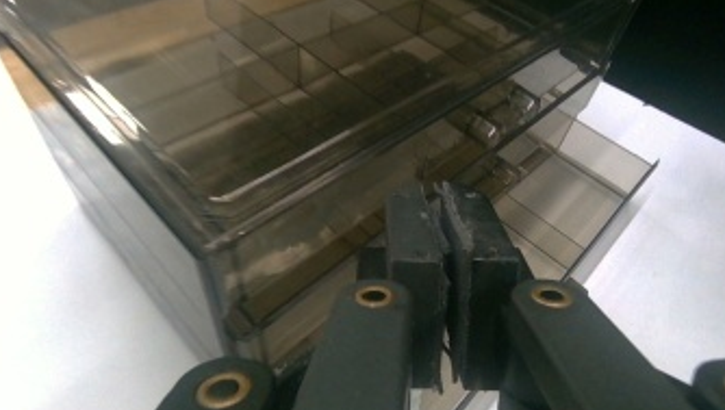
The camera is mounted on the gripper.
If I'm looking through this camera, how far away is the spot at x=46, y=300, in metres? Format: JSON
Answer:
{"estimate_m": 0.199}
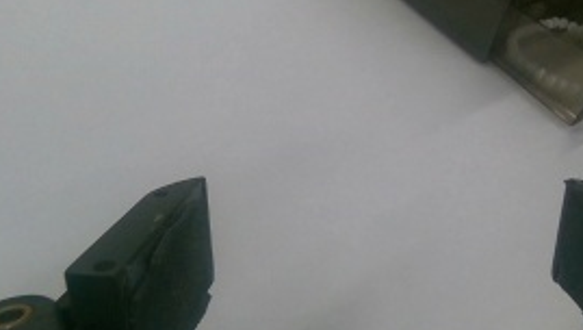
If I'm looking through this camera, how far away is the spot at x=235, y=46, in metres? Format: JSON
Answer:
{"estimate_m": 0.245}
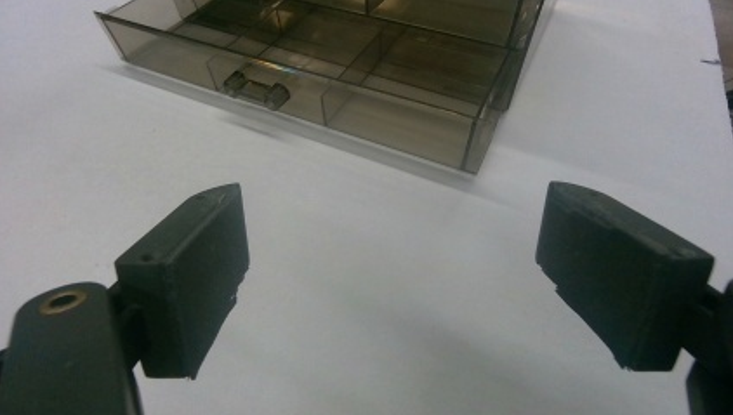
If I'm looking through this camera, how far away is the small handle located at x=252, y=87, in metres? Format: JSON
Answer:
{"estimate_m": 0.187}
